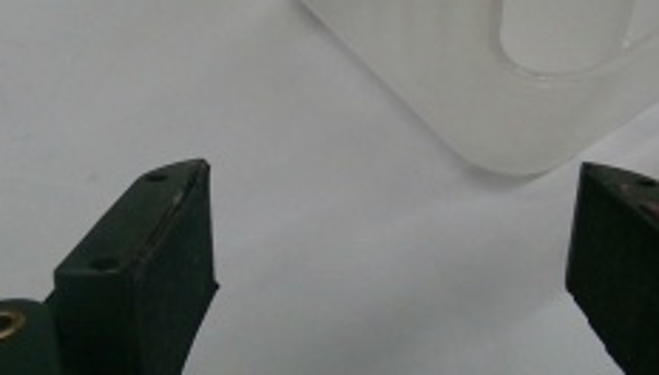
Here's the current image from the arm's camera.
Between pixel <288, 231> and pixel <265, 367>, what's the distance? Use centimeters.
4.0 centimetres

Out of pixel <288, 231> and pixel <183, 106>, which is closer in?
pixel <288, 231>

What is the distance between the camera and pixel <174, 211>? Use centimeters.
8.3 centimetres

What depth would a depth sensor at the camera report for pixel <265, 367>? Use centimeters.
15.7 centimetres

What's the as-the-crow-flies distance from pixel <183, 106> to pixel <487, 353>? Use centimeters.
12.5 centimetres

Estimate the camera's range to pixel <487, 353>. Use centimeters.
15.6 centimetres

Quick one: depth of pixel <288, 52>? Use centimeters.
22.2 centimetres

